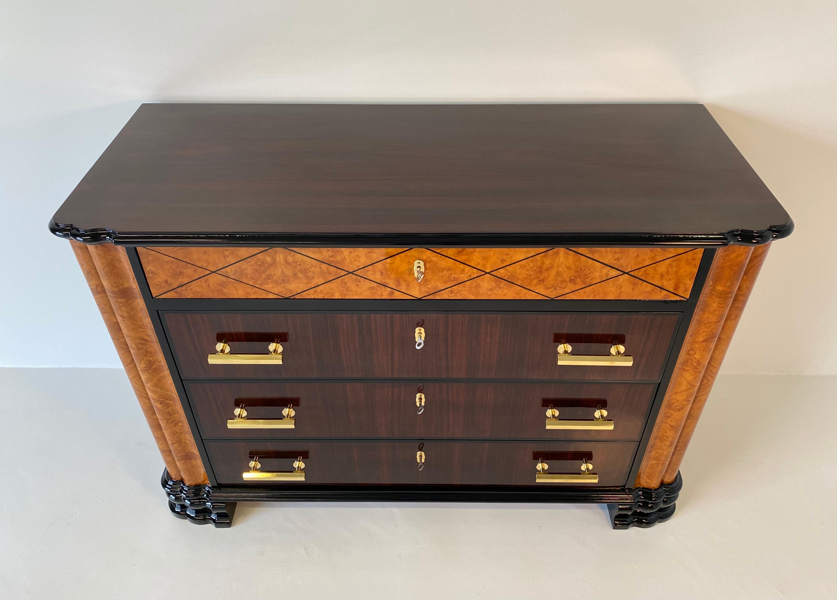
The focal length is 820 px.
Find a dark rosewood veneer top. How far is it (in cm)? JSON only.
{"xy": [422, 179], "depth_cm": 139.7}
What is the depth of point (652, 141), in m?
1.494
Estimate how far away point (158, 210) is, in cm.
131.8
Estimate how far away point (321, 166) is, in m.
1.435
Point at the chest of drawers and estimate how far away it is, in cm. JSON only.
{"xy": [422, 295], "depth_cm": 135.8}
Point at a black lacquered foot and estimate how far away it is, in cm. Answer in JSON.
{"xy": [646, 506], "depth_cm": 172.7}
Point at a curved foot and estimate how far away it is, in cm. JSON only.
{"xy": [196, 503], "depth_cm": 173.4}
